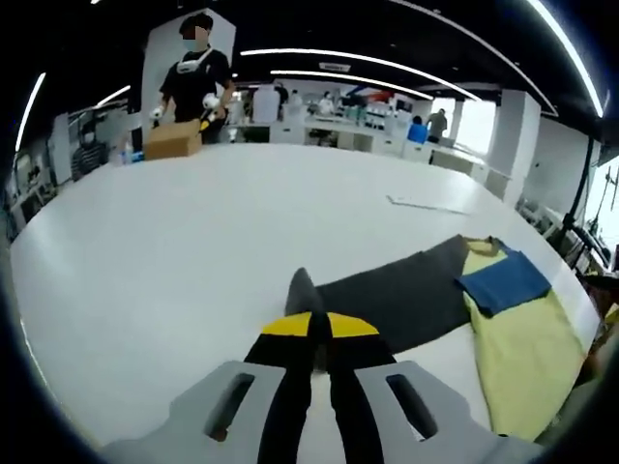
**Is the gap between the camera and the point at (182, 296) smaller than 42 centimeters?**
yes

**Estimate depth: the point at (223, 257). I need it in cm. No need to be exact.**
about 27 centimeters

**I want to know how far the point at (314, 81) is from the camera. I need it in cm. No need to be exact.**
about 511 centimeters

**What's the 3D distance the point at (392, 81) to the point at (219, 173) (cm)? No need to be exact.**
about 675 centimeters

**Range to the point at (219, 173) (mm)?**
about 567 millimeters

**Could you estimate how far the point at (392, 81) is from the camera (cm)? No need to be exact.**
about 492 centimeters

